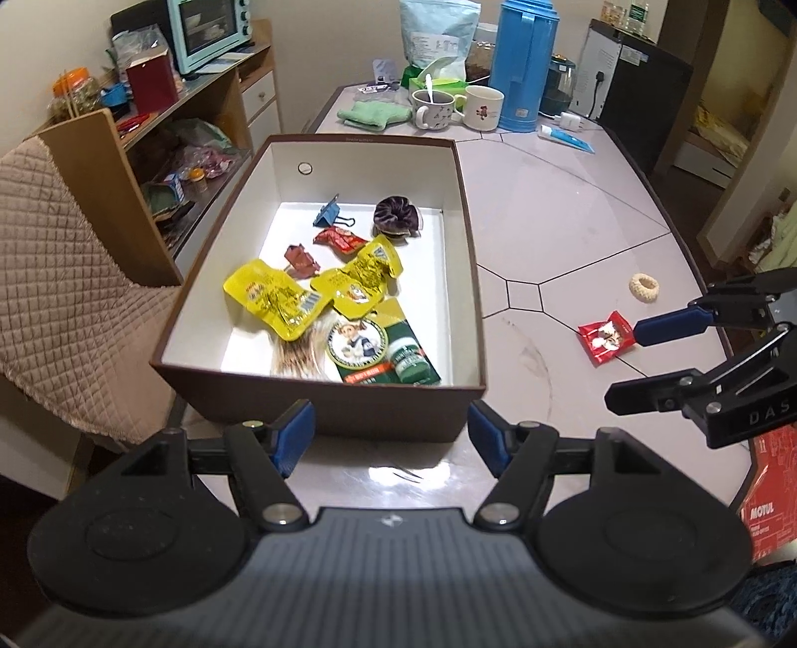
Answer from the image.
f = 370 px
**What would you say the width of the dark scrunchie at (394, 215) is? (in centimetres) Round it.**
Approx. 6 cm

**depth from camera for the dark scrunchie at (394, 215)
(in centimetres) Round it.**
Approx. 47 cm

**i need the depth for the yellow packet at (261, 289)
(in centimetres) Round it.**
Approx. 39 cm

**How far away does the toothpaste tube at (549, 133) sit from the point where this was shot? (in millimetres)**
Approx. 694 mm

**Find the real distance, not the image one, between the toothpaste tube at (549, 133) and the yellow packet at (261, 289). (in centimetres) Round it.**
Approx. 69 cm

